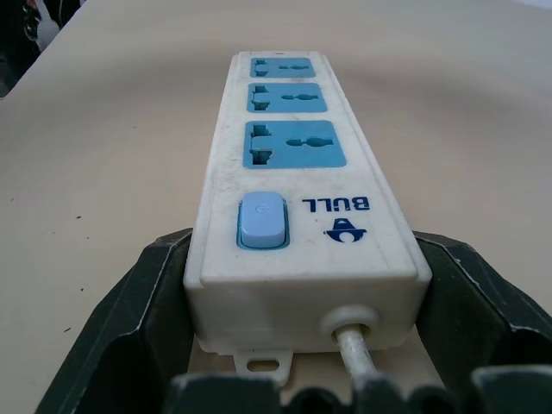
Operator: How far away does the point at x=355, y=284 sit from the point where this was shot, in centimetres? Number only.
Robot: 7.3
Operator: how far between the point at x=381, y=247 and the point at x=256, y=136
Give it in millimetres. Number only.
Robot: 69
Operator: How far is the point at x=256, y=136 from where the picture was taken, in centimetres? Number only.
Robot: 12.8
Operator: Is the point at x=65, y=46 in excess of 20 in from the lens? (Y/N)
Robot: N
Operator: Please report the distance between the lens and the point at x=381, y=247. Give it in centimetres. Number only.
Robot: 7.8
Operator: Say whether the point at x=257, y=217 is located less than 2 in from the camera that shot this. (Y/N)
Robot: N
